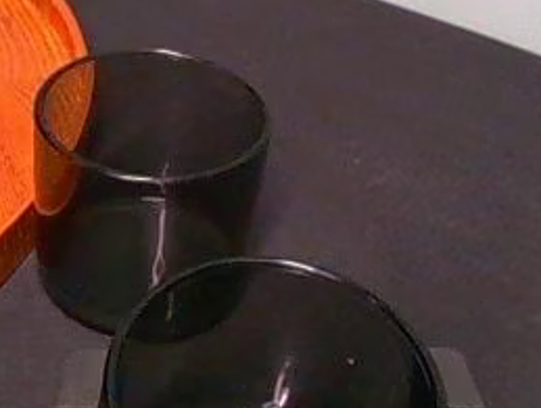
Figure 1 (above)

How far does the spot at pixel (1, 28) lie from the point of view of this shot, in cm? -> 34.8 centimetres.
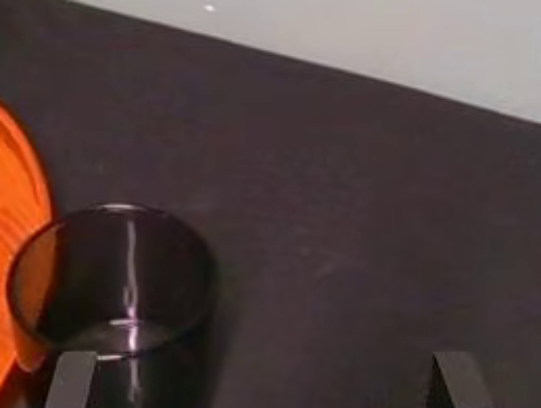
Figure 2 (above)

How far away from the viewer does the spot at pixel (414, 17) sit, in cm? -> 43.2 centimetres.
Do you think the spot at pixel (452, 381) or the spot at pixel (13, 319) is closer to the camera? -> The spot at pixel (452, 381).
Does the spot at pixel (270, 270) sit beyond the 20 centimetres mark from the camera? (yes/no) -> Yes.
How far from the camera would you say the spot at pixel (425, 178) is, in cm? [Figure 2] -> 39.0 centimetres.
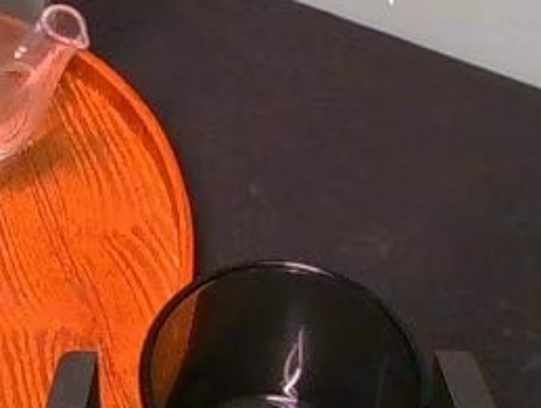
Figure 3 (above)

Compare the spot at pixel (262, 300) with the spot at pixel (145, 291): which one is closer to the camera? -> The spot at pixel (262, 300).
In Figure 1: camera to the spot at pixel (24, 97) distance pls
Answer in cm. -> 31.1 centimetres.
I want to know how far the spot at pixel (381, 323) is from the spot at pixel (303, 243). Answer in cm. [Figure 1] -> 9.6 centimetres.
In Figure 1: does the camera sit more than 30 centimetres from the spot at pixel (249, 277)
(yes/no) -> No.
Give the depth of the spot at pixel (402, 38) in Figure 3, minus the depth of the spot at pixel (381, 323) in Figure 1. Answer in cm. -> 22.9 centimetres.
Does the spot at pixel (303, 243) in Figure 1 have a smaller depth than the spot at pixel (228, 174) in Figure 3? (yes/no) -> Yes.
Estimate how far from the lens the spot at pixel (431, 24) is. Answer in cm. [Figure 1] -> 42.0 centimetres.
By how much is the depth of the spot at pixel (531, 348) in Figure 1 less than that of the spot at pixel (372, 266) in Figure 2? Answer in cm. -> 8.8 centimetres.
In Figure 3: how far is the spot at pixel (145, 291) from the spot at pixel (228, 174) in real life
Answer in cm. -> 7.1 centimetres.
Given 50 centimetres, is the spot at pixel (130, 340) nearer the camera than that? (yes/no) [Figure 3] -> Yes.
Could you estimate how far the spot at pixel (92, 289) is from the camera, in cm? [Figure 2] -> 29.9 centimetres.
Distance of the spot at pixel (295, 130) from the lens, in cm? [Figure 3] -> 34.7 centimetres.
